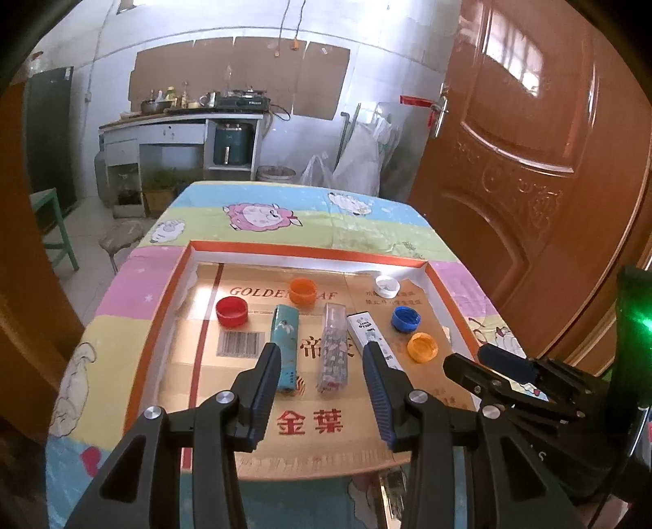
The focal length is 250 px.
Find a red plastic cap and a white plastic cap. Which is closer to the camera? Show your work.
Red plastic cap: pixel (231, 311), depth ≈ 22.0 cm
White plastic cap: pixel (387, 286), depth ≈ 28.9 cm
Depths: 22.0 < 28.9
Answer: red plastic cap
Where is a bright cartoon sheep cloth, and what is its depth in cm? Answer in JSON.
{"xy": [261, 216], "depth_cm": 39.1}
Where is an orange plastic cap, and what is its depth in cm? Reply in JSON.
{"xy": [302, 290], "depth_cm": 26.2}
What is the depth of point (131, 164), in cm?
120.5
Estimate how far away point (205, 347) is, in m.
0.19
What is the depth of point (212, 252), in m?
0.26
